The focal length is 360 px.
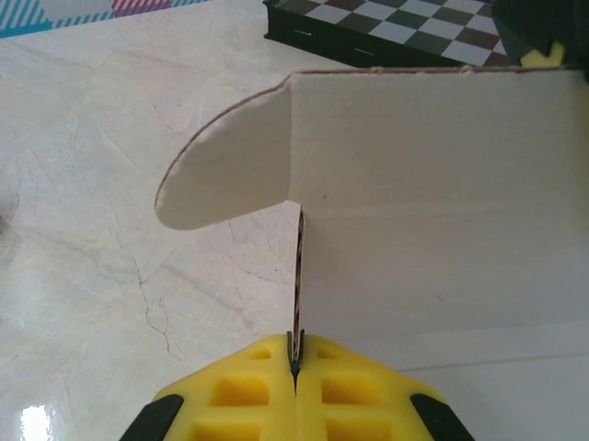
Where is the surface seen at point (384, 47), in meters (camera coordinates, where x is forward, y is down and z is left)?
(0.376, -0.183, -0.098)

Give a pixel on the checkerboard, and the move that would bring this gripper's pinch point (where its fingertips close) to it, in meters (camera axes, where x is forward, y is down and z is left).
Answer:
[405, 22], offset (0.305, -0.256, -0.126)

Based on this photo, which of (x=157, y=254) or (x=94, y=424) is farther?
(x=157, y=254)

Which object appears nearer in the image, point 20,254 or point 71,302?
point 71,302

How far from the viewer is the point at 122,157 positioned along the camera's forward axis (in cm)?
31.1

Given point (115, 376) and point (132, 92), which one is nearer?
point (115, 376)

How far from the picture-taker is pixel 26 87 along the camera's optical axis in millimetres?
378

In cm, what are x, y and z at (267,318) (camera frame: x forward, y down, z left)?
(22.1, 5.9, 1.4)

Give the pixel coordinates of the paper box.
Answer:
[433, 184]

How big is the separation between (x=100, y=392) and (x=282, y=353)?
0.540 ft

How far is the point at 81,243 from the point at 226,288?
0.11 m

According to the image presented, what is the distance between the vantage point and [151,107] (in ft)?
1.18

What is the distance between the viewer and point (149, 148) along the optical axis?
31.9 cm

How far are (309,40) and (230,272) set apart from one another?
0.31 m

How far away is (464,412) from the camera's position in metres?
0.17

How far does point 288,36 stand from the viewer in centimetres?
43.2

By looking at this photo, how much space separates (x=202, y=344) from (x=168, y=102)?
25.7cm

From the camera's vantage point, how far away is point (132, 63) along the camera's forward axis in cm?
41.3

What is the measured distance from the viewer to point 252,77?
0.40m
